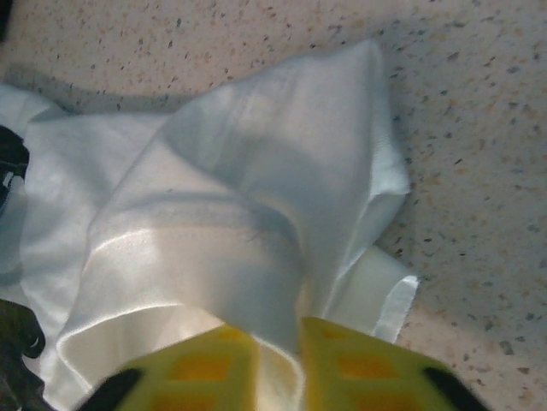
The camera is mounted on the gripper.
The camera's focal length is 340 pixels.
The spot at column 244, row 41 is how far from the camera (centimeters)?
15.5 centimeters
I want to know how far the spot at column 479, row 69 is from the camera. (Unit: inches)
4.5 inches
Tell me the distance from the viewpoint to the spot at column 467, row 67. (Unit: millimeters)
117 millimeters
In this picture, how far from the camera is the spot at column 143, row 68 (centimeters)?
18.1 centimeters
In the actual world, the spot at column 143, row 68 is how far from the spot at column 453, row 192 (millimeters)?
165 millimeters
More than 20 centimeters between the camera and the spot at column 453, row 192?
no
